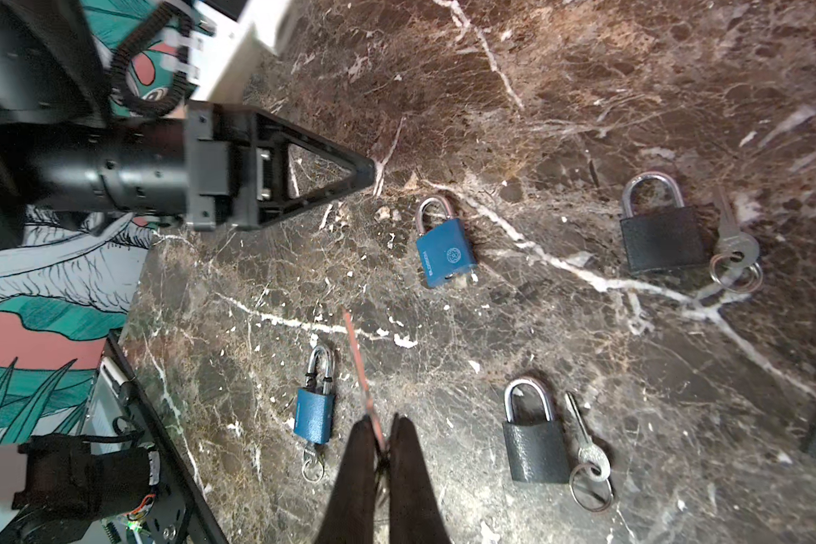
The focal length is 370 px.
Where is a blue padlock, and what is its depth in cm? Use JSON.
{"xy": [445, 252], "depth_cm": 25.7}
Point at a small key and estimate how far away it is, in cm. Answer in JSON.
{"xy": [590, 454], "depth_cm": 19.2}
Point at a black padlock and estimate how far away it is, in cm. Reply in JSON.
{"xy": [659, 236], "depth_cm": 18.6}
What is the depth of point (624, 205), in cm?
20.1
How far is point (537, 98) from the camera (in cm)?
25.3
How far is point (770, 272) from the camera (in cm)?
16.6
